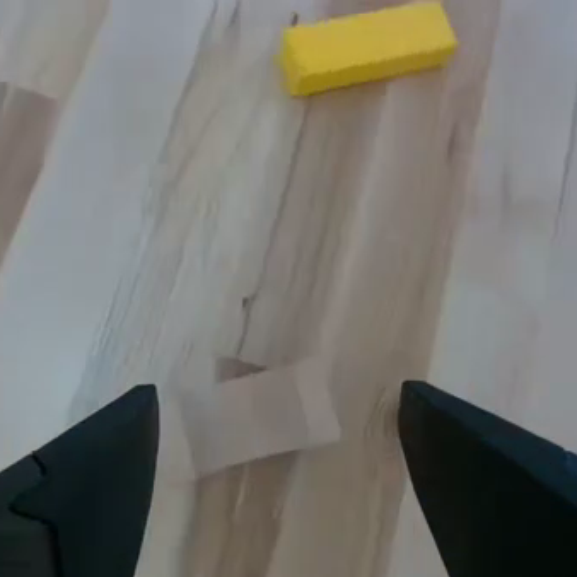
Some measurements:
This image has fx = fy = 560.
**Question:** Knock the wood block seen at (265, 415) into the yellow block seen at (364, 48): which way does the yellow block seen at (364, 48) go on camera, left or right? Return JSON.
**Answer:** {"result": "right"}

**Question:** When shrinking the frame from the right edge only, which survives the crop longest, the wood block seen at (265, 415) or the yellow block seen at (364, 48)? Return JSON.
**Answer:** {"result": "the wood block"}

